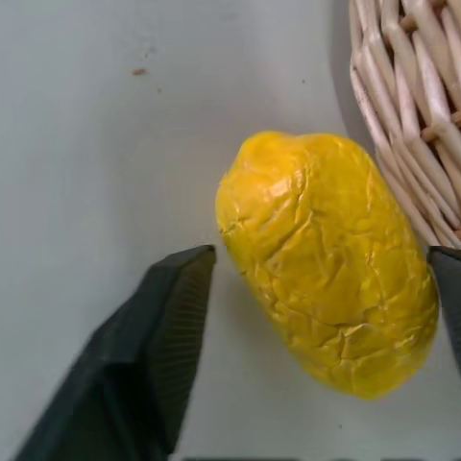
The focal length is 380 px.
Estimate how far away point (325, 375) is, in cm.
9.2
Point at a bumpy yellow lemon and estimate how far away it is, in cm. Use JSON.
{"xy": [319, 237], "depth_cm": 8.5}
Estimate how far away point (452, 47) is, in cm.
10.2
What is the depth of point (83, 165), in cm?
9.8
